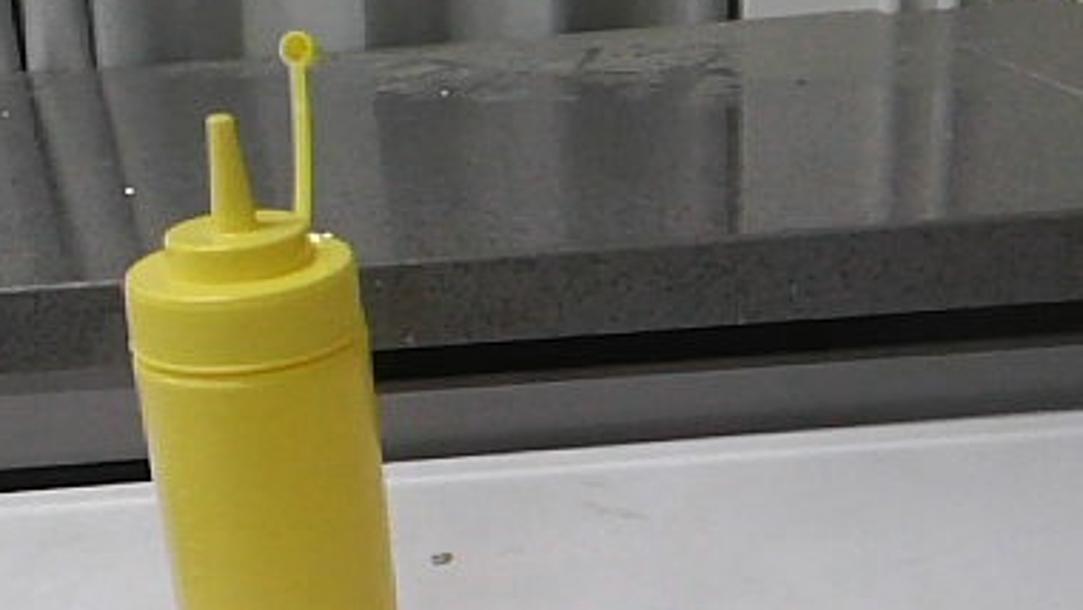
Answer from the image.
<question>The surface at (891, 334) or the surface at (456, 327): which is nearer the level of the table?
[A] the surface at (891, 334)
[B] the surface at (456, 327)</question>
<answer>A</answer>
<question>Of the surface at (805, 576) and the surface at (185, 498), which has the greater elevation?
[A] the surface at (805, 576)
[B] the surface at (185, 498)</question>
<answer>B</answer>
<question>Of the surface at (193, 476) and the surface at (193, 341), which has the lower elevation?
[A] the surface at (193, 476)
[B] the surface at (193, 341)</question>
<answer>A</answer>
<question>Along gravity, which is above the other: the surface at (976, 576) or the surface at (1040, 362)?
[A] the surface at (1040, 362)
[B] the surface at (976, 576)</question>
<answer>A</answer>
